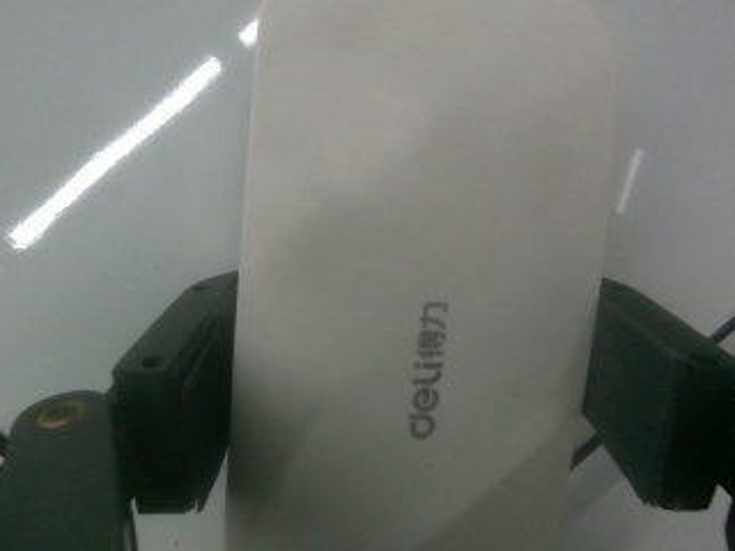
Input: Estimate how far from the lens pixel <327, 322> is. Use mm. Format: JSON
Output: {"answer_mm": 83}
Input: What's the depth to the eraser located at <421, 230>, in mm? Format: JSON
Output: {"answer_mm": 83}
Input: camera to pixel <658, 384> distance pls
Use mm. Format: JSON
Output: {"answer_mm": 71}
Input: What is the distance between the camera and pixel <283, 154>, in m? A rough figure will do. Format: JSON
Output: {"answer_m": 0.08}
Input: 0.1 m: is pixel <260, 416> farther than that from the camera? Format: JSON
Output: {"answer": false}
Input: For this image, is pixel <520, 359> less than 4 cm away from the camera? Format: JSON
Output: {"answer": false}
